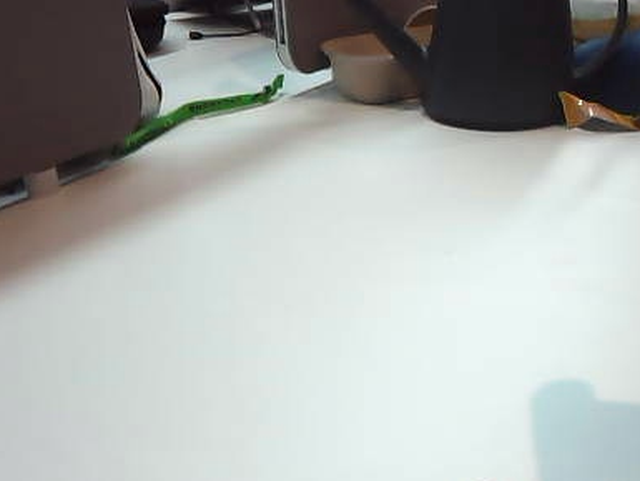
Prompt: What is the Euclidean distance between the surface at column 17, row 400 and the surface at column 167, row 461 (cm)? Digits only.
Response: 9.1

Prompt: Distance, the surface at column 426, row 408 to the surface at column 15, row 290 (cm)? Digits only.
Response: 26.1

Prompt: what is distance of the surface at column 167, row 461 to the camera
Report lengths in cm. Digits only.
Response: 31.9

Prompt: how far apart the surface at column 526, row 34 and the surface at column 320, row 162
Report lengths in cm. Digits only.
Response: 21.9

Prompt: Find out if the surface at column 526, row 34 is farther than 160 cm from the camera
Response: No.

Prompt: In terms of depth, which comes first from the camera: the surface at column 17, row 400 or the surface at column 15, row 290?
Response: surface at column 17, row 400

